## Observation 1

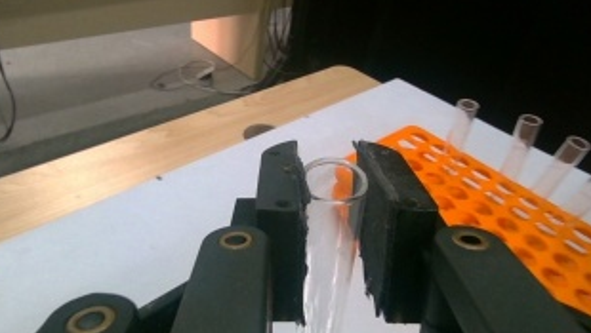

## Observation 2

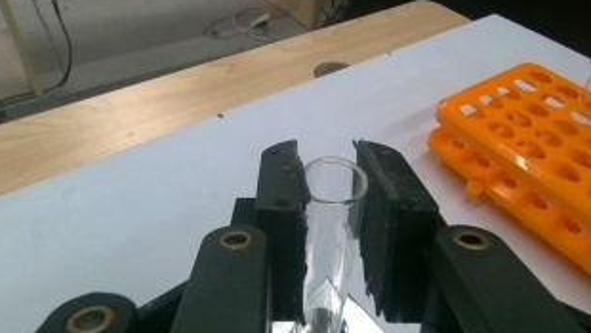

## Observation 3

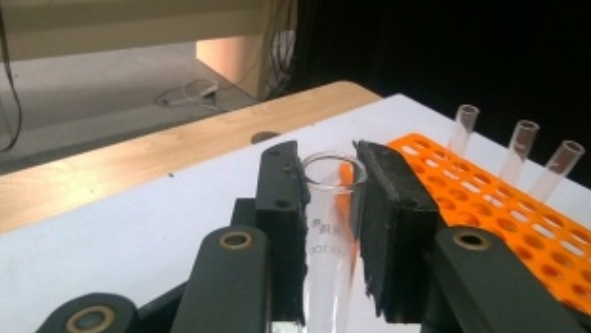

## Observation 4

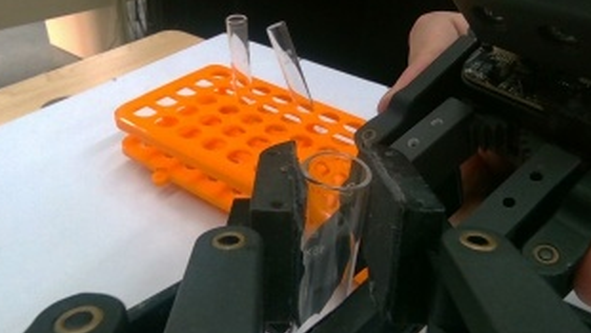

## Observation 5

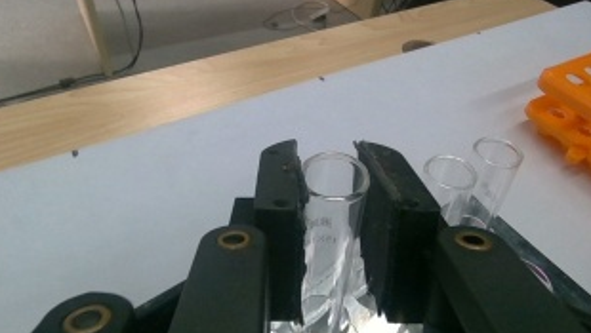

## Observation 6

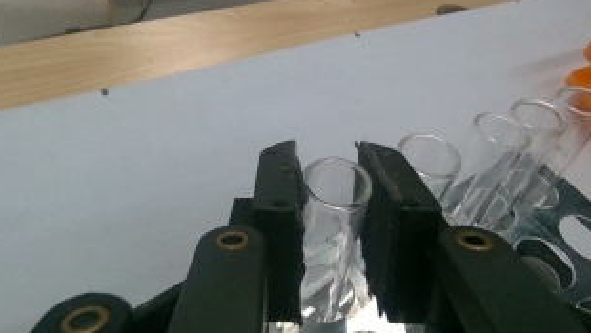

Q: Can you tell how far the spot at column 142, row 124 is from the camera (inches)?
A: 9.8
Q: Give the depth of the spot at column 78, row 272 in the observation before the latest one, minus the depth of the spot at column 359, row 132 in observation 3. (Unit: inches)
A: -12.4
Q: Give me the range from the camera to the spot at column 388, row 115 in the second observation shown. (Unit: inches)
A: 13.9
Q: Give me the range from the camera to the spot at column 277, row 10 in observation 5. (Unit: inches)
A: 76.4
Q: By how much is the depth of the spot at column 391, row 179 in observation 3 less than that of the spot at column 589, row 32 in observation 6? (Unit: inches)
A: 12.2
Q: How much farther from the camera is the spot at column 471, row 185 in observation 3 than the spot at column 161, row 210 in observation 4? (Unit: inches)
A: 3.3
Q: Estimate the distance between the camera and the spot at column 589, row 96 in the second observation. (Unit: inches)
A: 12.3
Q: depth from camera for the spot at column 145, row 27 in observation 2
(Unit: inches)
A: 70.0
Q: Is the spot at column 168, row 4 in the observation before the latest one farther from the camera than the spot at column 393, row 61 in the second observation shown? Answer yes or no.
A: yes
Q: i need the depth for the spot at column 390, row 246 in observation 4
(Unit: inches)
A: 3.1
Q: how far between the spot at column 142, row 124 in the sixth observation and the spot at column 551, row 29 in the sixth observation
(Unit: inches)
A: 14.8
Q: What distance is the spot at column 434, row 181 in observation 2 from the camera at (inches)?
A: 11.8
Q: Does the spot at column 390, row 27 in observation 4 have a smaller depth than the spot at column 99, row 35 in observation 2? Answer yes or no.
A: yes
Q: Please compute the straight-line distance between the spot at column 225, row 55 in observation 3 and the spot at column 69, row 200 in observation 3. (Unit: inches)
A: 71.9
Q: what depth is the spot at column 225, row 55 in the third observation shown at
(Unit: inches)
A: 82.5
